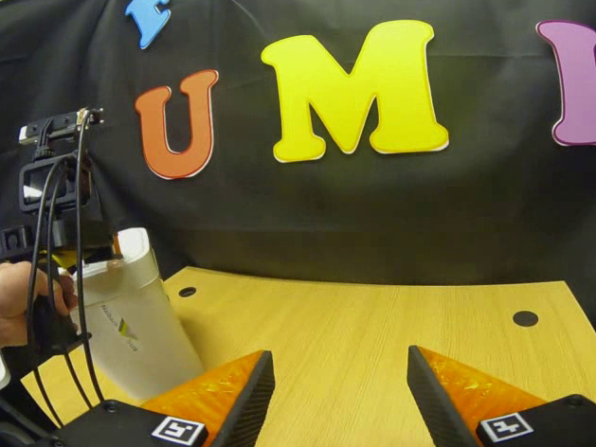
Prompt: Which is at less depth: the spot at (403, 48) or the bin @ (136, 323)? Answer in a sentence.
Response: Of the spot at (403, 48) and the bin @ (136, 323), the shallower in depth is the bin @ (136, 323).

Prompt: Distance of the spot at (285, 386) relative to the bin @ (136, 323) in mm? Answer in a sentence.
Response: distance from the bin @ (136, 323) to the spot at (285, 386) is roughly 259 millimetres

Prompt: From the spot at (403, 48), how far is the spot at (261, 55) in mm? Answer in a sentence.
Response: Taking depth into account, the spot at (403, 48) and the spot at (261, 55) are 304 millimetres apart.

Prompt: Range to the spot at (285, 386) in mm? Answer in a sentence.
Response: The estimated depth of the spot at (285, 386) from the camera is 432 millimetres.

Prompt: Range to the spot at (261, 55) in mm? Answer in a sentence.
Response: From the lens, the spot at (261, 55) is about 568 millimetres away.

Prompt: Give me the range from the camera to the spot at (359, 334). (in mm) Answer in a sentence.
Response: By my estimate, the spot at (359, 334) is 538 millimetres from the camera.

Prompt: camera to the spot at (481, 308) distance pls
(in mm) Answer in a sentence.
Response: The range from the camera to the spot at (481, 308) is 527 millimetres.

Prompt: Out of the spot at (506, 151) and the spot at (372, 250), which one is the farther away? Answer in a sentence.
Response: Comparing how far the spot at (506, 151) and the spot at (372, 250) are from the camera, the farther is the spot at (372, 250).

